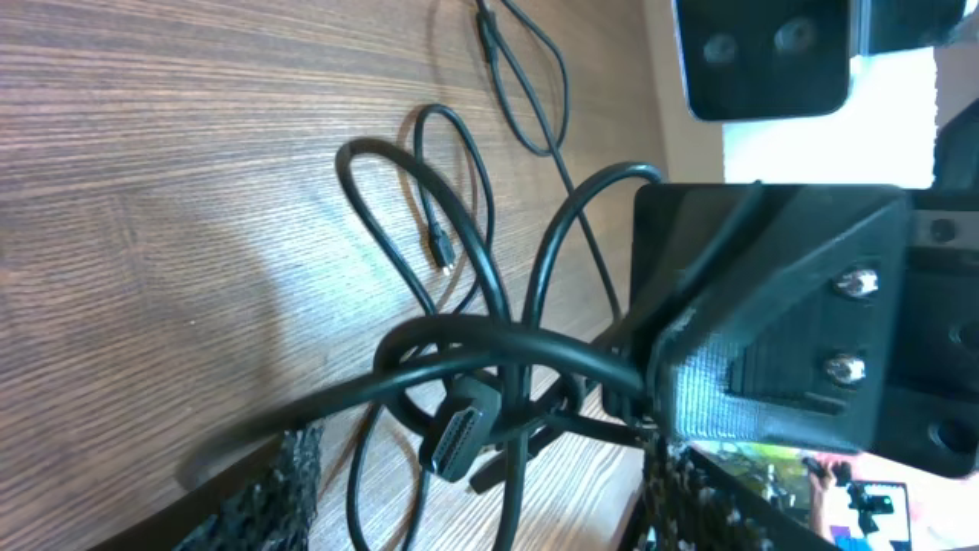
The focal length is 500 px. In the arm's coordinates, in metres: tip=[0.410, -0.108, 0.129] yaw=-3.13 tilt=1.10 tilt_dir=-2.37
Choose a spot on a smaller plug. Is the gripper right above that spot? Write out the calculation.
Smaller plug: pixel (439, 245)
Going straight down, the gripper lands at: (440, 447)
Error right in the image ≈ 0.152 m
Error up in the image ≈ 0.098 m
Image right, in the arm's axes = (cos(yaw), sin(yaw)) = (cos(-3.13), sin(-3.13)) = (-1.000, -0.012)
Image up, in the arm's axes = (-sin(yaw), cos(yaw)) = (0.012, -1.000)
Move = error right × image right + error up × image up = 0.152 × (-1.000, -0.012) + 0.098 × (0.012, -1.000) = (-0.151, -0.100) m
Goal = tip + move = (0.410, -0.108) + (-0.151, -0.100) = (0.259, -0.208) m
Length of the move = √((-0.151)² + (-0.100)²) = 0.181 m
Lined up (within 0.02 m)? 0.181 ≥ 0.02, so no
